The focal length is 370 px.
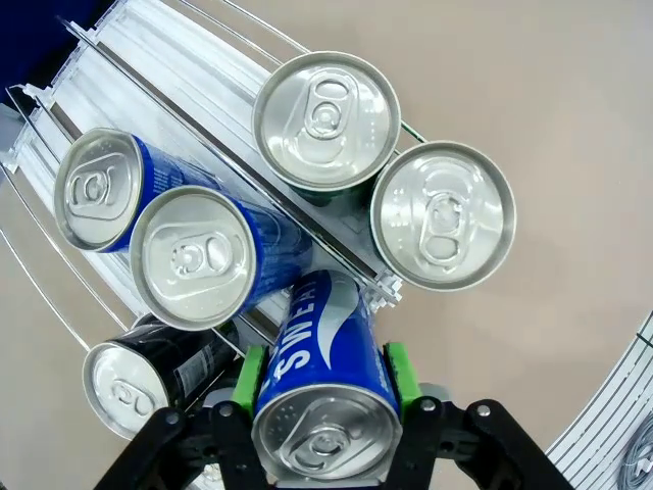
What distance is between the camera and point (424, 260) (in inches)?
4.80

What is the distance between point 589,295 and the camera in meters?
0.26

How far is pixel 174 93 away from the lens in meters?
0.26

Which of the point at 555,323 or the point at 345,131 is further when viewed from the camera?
the point at 555,323

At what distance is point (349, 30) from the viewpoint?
26.0 cm

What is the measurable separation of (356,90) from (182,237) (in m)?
0.08

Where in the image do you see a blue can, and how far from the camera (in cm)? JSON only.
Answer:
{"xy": [324, 408], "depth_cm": 10.0}

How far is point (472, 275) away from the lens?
0.12 m

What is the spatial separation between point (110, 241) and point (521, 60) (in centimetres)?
32.2

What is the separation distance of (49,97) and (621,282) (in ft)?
1.88

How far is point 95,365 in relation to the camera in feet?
0.49

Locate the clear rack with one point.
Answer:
(153,61)

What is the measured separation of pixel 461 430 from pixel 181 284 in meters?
0.11

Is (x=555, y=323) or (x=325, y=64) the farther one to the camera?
(x=555, y=323)

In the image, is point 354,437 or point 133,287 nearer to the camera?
point 354,437

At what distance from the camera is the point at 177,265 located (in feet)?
0.41

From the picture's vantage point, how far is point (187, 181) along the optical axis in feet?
0.52

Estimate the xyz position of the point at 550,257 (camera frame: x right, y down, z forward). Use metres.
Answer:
(0.178, 0.008, 0.258)

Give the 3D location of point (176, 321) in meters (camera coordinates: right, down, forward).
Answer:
(-0.056, 0.027, 0.126)
